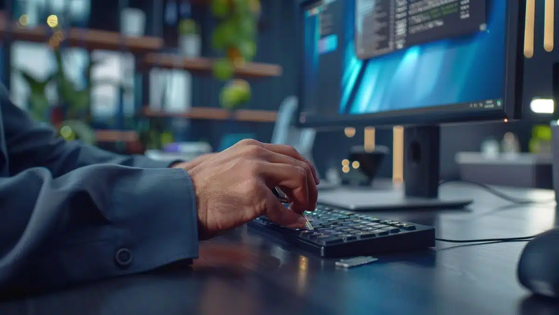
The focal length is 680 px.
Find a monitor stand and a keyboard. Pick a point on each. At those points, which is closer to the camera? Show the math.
Monitor stand: at (412, 177), depth ≈ 127.0 cm
Keyboard: at (349, 234), depth ≈ 86.5 cm
Compare the depths: 86.5 < 127.0
Closer to the camera: keyboard
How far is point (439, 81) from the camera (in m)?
1.141
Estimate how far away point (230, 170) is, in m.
0.861
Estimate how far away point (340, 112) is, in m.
1.367
